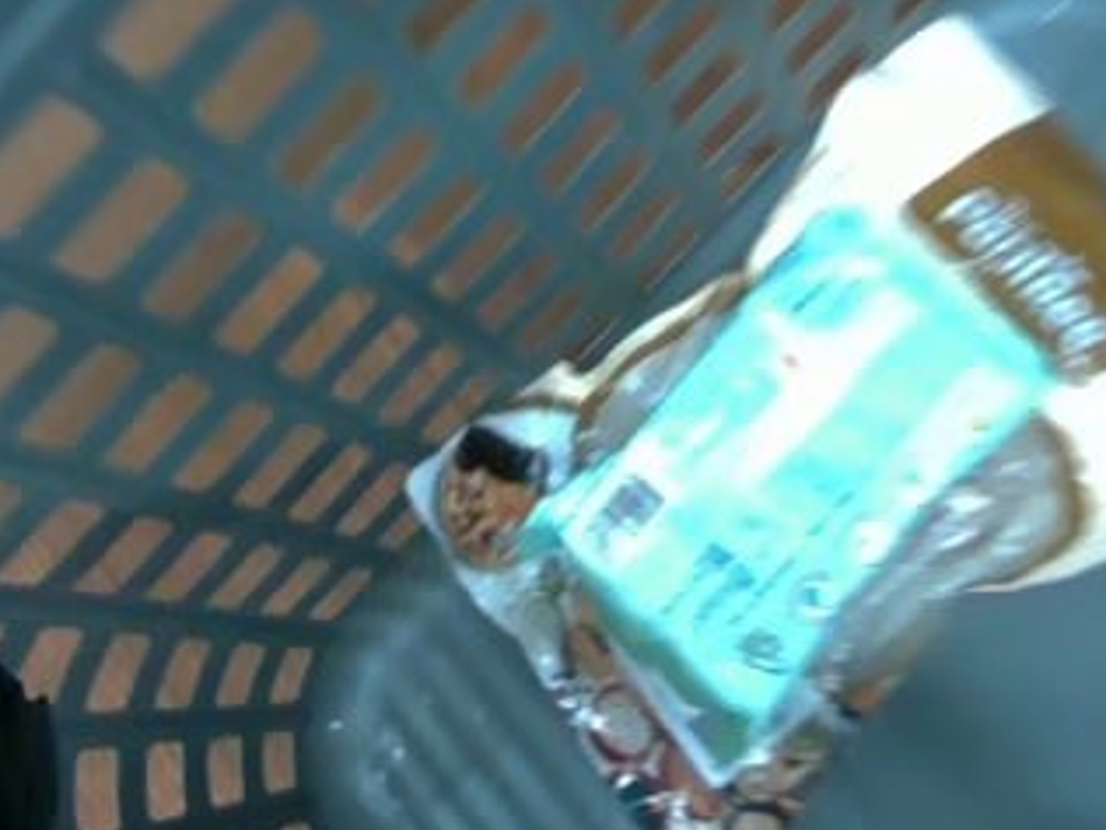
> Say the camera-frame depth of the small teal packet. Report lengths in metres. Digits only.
0.281
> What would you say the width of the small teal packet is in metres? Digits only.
0.065
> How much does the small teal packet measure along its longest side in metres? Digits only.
0.130
